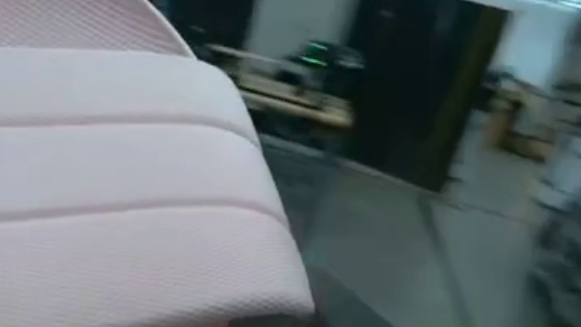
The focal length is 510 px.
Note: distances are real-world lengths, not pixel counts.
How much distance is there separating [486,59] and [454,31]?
0.354 m

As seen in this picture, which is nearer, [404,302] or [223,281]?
[223,281]

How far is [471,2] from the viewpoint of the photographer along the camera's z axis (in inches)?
167.75

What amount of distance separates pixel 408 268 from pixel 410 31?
2.071m

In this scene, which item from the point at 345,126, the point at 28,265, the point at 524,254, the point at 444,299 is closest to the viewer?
the point at 28,265

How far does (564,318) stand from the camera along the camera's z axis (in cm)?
273.0

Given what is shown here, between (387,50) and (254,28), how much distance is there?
1.099 meters

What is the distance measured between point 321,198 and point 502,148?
3.049m

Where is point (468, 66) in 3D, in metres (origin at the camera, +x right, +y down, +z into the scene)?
(1.439, -0.787, 4.317)

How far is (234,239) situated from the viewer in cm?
9.4

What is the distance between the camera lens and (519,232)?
14.584 ft

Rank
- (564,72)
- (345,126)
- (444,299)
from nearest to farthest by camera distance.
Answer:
1. (345,126)
2. (444,299)
3. (564,72)

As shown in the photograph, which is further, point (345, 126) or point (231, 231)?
point (345, 126)

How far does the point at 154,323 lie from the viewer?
8.0cm

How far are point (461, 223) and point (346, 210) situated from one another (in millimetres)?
1107

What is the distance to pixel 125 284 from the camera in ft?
0.270

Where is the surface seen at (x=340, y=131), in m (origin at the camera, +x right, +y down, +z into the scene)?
(0.241, -0.154, 2.560)

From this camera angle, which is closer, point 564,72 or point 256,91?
point 256,91

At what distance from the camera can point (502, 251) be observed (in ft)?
12.687

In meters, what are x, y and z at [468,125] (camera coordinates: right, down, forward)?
(1.471, -0.310, 4.379)

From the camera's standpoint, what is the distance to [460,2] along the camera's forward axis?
4.258m

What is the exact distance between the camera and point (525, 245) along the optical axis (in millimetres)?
4174

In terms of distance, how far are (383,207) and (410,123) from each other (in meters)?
0.778
